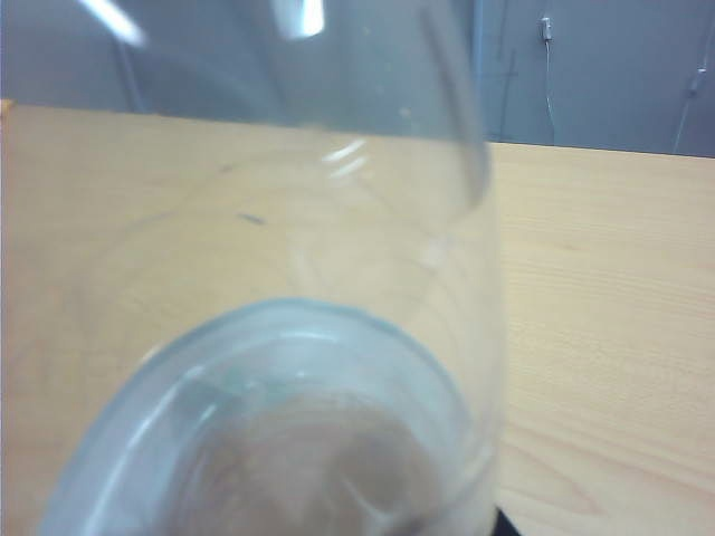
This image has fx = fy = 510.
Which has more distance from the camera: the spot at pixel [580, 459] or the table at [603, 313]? table at [603, 313]
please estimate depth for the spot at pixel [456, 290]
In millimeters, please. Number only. 337
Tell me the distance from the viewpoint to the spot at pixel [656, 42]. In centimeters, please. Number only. 136.4
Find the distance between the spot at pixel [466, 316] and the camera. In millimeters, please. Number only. 311
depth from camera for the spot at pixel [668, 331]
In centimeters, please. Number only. 26.7
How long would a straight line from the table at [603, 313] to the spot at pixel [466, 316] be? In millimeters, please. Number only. 76
